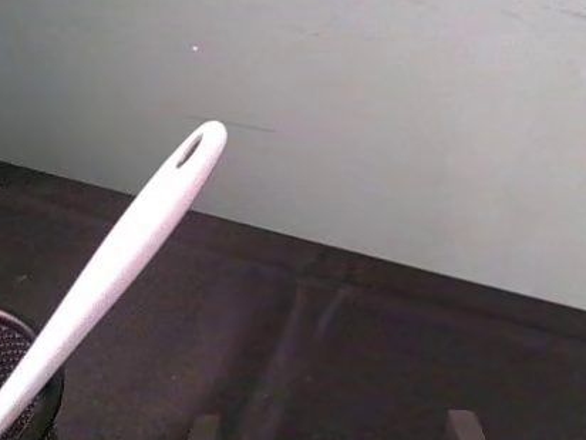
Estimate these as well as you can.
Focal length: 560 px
- How far away from the viewer does the spoon at <111, 275> sit? [millimetres]
- 129 mm
- The spoon at <111, 275> and pixel <249, 39>: distance? [millimetres]
- 594 mm
- Pixel <434, 315> or pixel <491, 16>: which one is farther away from the camera?
- pixel <491, 16>
- I want the depth gap: how far behind pixel <532, 319> is pixel <364, 241>? [millimetres]
- 418 mm
